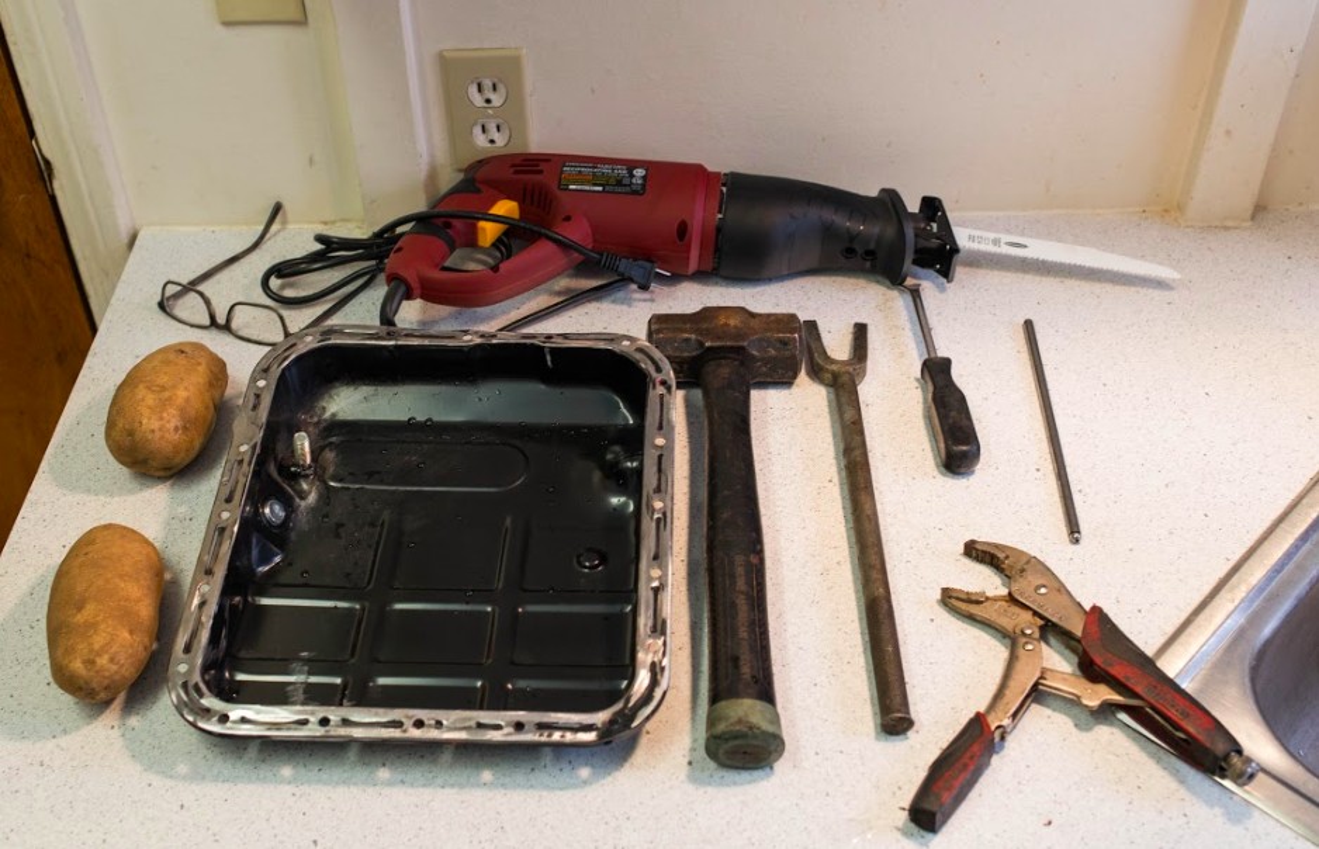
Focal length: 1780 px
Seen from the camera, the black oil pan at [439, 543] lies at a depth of 1.16 meters.
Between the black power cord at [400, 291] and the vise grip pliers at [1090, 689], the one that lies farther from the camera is the black power cord.
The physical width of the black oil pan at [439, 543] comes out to 0.33 meters.
